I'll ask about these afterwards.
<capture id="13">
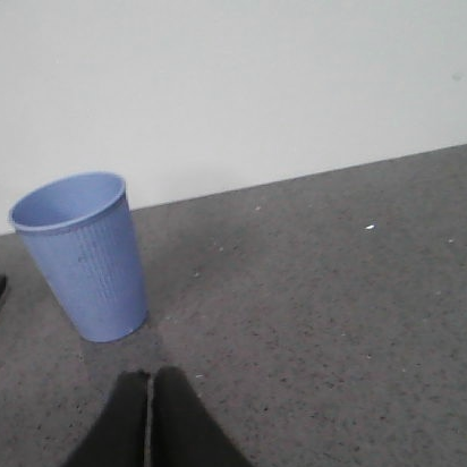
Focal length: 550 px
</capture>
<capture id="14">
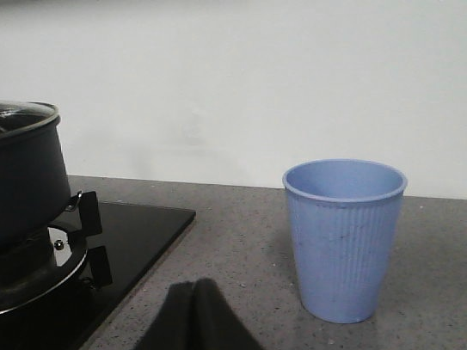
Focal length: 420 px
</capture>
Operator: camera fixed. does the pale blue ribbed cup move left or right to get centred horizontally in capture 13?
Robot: Right.
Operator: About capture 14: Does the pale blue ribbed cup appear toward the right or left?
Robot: Right.
